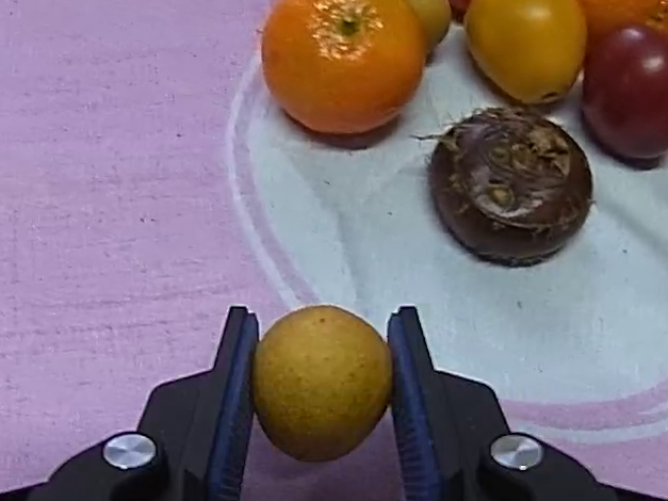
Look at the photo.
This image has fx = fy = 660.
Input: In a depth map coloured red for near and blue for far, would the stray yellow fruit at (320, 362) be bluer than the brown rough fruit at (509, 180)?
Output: No.
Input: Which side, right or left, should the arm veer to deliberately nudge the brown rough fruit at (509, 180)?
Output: Right.
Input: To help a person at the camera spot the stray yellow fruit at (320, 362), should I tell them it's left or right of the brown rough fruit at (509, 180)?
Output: Left.
